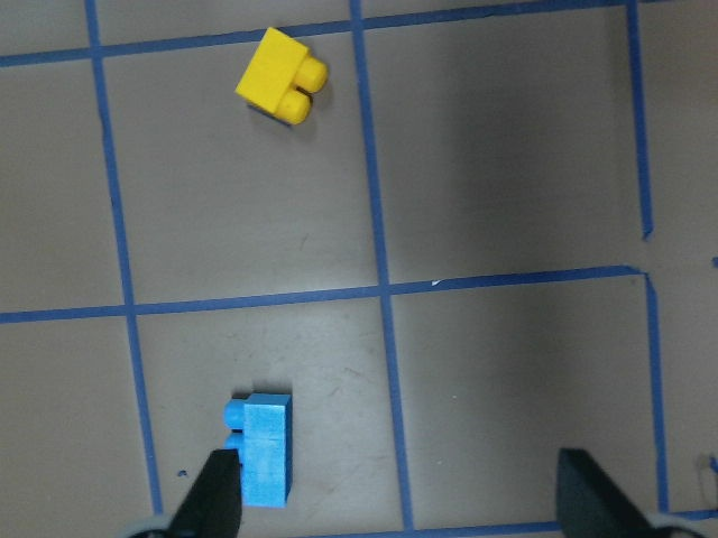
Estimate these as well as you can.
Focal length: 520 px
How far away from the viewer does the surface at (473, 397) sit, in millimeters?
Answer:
The surface at (473, 397) has a depth from the camera of 486 millimeters.
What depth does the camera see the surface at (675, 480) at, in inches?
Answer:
The surface at (675, 480) has a depth from the camera of 19.1 inches.
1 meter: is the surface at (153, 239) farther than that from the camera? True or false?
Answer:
false
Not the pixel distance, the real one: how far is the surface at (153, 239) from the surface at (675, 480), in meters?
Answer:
The vector from the surface at (153, 239) to the surface at (675, 480) has a length of 0.538 meters.
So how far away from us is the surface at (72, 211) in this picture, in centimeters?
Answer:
The range from the camera to the surface at (72, 211) is 48.5 centimeters.
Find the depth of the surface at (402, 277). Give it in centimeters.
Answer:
The estimated depth of the surface at (402, 277) from the camera is 47.9 centimeters.
